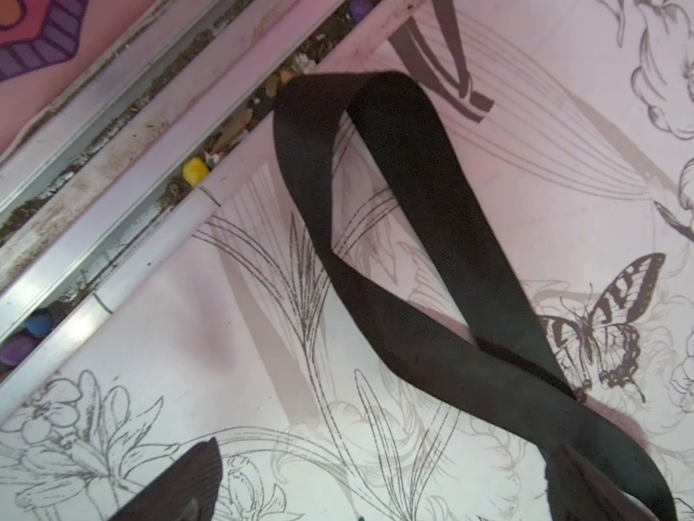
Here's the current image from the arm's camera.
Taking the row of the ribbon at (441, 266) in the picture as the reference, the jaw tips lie below it.
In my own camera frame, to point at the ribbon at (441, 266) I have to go up.
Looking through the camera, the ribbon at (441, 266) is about 127 mm away.
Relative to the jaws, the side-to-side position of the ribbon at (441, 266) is 24 mm to the right.
